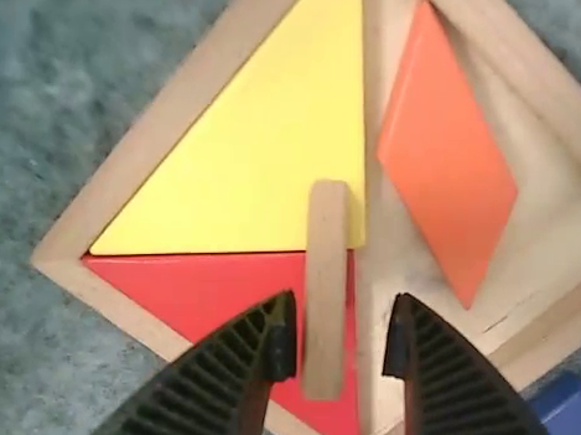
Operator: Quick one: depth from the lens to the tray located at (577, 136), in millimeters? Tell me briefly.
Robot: It's about 133 mm away.
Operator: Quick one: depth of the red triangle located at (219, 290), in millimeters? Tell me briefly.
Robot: It's about 156 mm away.
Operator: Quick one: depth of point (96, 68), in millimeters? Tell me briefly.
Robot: It's about 141 mm away.
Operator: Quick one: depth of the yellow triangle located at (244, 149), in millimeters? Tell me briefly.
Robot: It's about 141 mm away.
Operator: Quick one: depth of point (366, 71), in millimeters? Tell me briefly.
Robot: It's about 135 mm away.
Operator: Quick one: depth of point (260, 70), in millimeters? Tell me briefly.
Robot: It's about 133 mm away.
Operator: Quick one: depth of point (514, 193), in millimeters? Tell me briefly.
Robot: Somewhere near 140 mm.
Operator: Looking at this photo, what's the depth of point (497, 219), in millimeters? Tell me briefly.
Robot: The depth is 143 mm.
